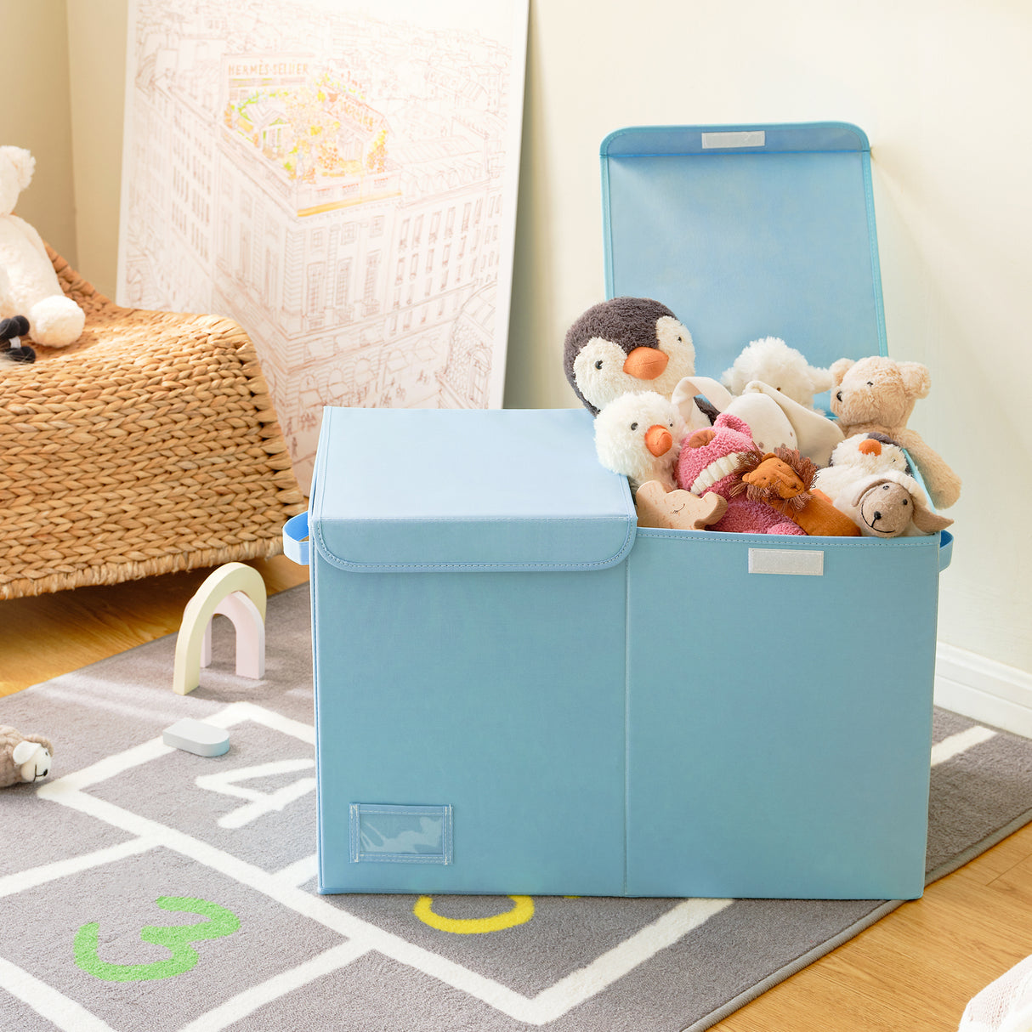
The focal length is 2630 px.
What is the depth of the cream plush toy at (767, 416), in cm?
281.7
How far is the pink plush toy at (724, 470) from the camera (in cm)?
266.4
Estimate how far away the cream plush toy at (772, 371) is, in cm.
294.7
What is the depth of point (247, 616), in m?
3.16
